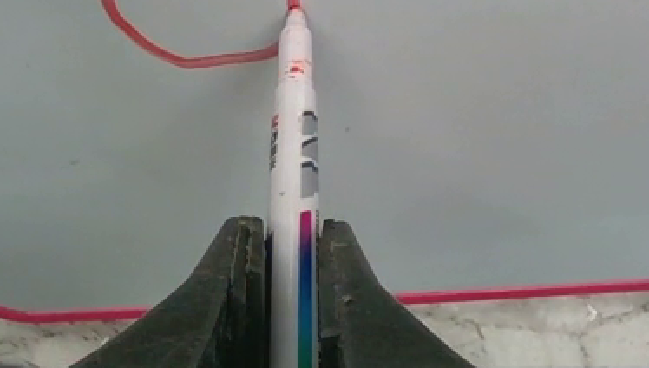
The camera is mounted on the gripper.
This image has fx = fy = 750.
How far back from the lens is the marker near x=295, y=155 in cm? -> 15.2 centimetres.
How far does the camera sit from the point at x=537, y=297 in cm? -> 28.2 centimetres.
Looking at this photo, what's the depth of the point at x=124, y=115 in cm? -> 21.0 centimetres.
